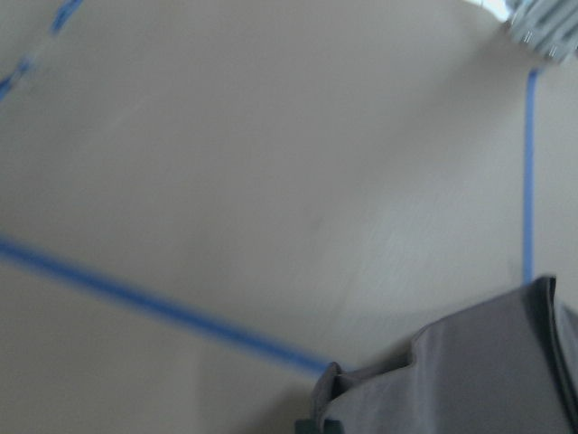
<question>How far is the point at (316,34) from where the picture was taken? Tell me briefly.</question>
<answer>Roughly 42.4 cm.</answer>
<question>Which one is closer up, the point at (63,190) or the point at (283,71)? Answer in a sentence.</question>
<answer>The point at (63,190) is nearer the lens.</answer>
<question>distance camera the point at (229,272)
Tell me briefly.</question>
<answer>28.3 cm, roughly.</answer>
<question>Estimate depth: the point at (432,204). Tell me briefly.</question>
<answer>Estimated at 37.2 cm.</answer>
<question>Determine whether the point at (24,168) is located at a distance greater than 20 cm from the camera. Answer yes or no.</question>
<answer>yes</answer>
